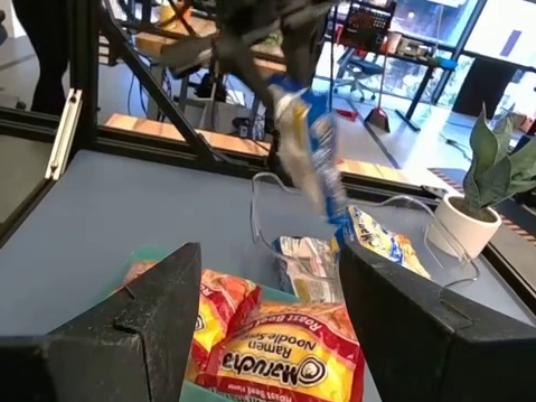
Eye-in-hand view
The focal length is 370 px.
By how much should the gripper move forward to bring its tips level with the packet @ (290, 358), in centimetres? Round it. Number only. 11
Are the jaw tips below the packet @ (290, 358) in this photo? no
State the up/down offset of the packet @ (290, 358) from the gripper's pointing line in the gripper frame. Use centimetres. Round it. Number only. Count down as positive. +14
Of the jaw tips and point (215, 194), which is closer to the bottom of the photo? the jaw tips
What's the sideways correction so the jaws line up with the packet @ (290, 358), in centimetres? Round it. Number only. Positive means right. +2
